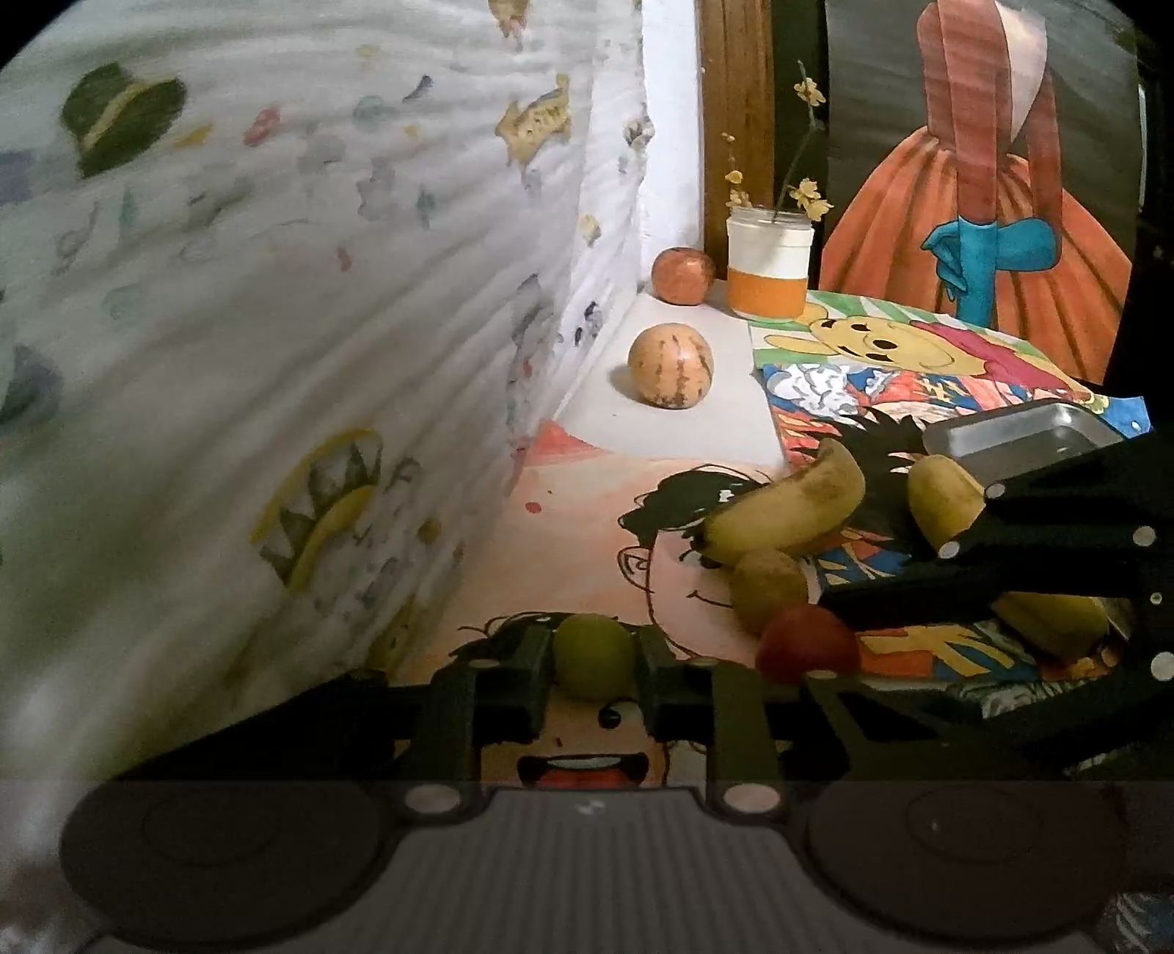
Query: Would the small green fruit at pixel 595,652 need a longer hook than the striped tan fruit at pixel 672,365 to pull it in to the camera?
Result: No.
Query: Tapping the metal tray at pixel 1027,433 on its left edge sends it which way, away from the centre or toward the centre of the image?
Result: Away from the centre.
